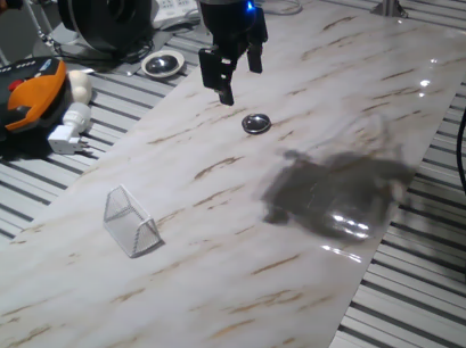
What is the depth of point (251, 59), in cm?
85.4
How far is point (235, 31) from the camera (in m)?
0.736
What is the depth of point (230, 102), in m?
0.814
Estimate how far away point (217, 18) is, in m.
0.722
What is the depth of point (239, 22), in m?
0.729
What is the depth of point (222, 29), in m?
0.731
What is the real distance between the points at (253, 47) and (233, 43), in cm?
5.6
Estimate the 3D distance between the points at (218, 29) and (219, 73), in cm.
6.1
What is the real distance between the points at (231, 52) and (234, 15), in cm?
6.3
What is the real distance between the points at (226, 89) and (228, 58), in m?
0.046
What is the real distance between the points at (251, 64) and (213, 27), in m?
0.133
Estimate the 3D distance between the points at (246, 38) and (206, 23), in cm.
6.6
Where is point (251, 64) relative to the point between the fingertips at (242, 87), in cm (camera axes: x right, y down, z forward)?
1.3, -4.0, 1.4
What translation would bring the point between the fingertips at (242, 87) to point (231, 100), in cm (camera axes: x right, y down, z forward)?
-1.1, 2.9, -3.8
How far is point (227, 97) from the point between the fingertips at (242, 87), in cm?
5.4
